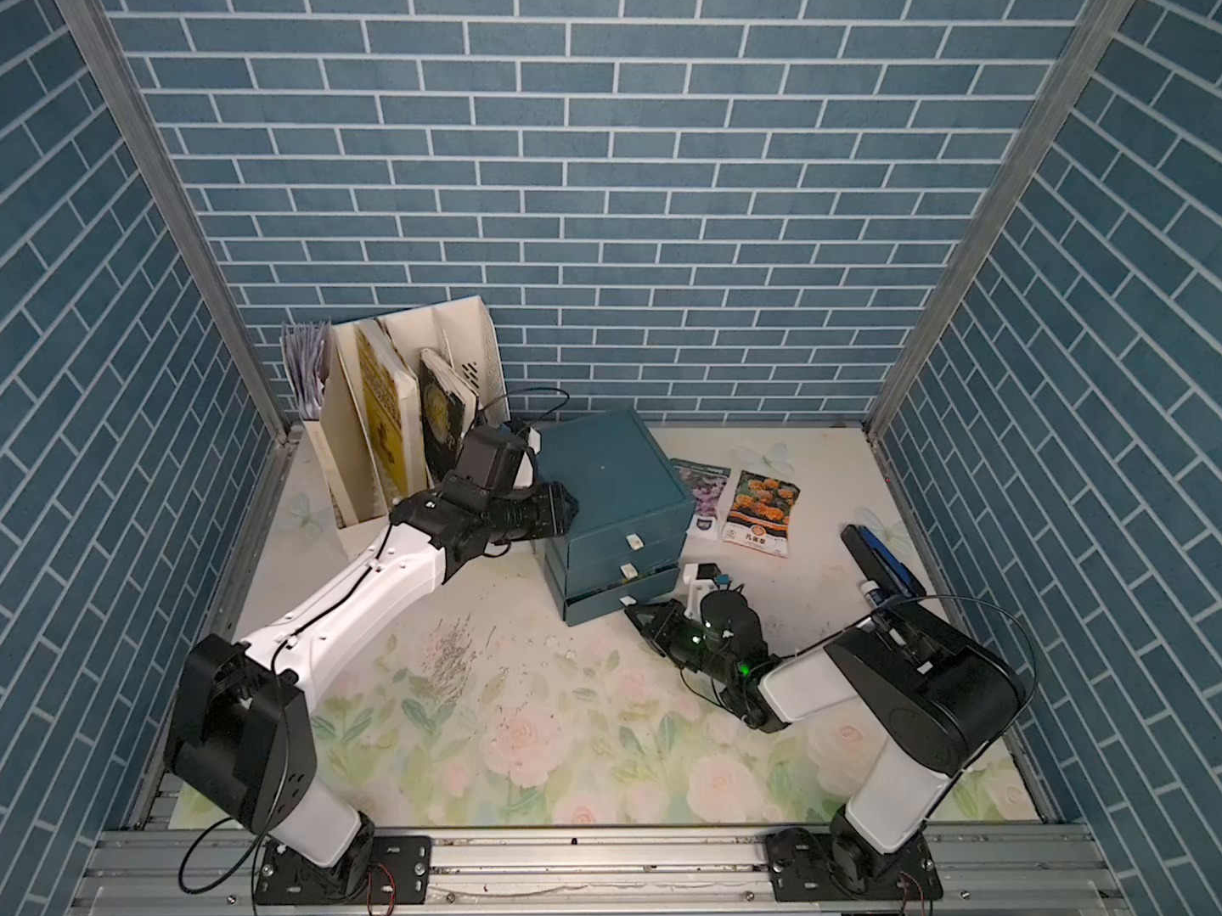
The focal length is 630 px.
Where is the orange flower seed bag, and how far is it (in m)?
(760, 515), 1.097 m
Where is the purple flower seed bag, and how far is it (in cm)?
(708, 481), 113.7 cm
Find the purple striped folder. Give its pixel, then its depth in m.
(307, 344), 0.927 m
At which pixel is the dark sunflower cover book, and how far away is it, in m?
(447, 397), 1.006 m
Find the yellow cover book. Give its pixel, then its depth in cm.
(394, 404), 93.0 cm
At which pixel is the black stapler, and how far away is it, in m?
(859, 548), 1.026 m
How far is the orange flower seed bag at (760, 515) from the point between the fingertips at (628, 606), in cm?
32.2
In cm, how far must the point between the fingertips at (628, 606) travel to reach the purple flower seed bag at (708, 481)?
32.1
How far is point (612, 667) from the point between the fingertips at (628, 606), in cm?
9.2
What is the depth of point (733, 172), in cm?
89.8
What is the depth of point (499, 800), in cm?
80.7
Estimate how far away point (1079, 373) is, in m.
0.79
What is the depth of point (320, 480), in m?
0.90
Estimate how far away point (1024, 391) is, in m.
0.89
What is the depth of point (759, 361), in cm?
115.5
